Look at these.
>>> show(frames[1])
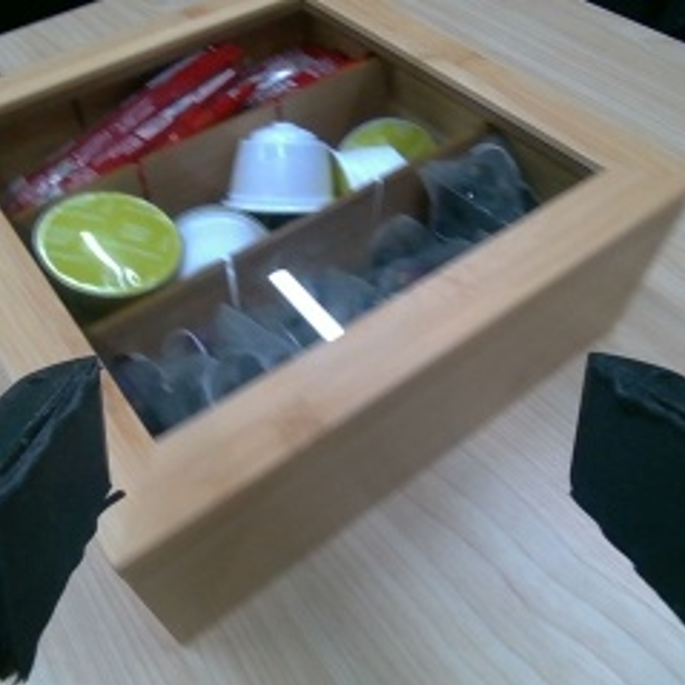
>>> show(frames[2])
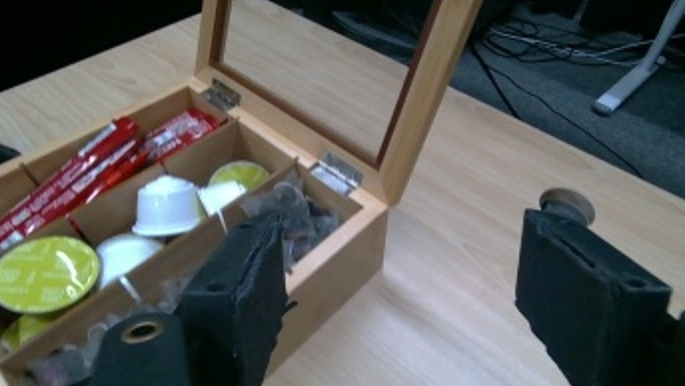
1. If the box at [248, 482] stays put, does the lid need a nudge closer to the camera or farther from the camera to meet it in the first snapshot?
closer
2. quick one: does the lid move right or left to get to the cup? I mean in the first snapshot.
right
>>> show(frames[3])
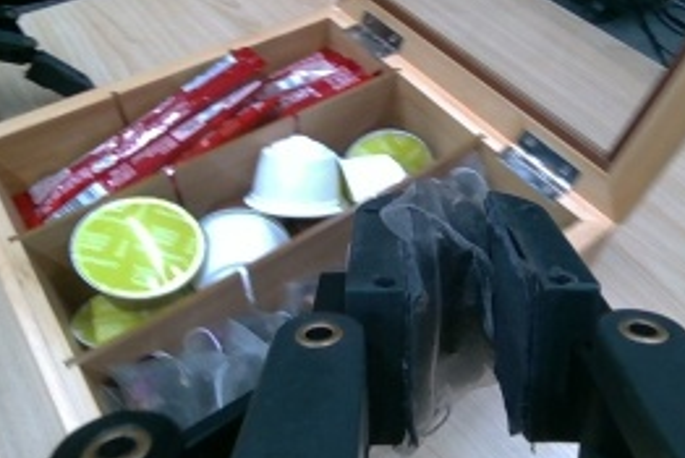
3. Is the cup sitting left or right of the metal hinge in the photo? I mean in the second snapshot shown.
left
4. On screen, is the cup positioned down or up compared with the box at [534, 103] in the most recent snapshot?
down
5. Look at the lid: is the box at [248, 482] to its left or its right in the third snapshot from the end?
right
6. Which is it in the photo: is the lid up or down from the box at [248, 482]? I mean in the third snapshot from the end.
up
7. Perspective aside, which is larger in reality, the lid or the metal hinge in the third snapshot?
the lid
